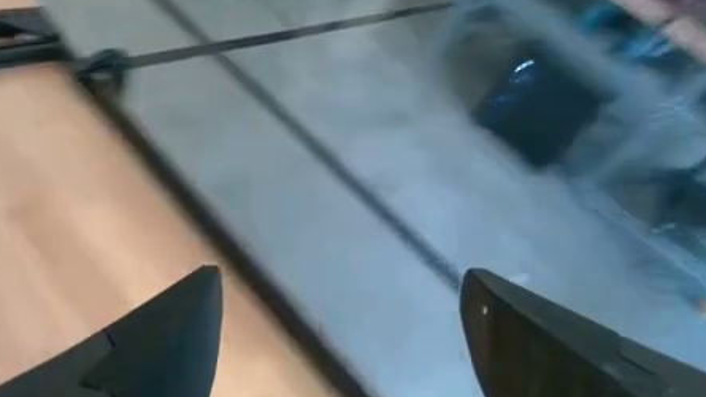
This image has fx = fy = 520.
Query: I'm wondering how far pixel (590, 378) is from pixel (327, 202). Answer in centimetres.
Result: approx 202.7 cm
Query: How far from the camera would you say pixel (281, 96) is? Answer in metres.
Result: That's 2.467 m.
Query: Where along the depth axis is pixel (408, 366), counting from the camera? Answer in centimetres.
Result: I'd say 170.0 cm.
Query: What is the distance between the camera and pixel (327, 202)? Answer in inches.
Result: That's 82.4 in.
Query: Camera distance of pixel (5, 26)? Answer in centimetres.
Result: Close to 57.6 cm.
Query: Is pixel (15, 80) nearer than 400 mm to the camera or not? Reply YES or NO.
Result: NO
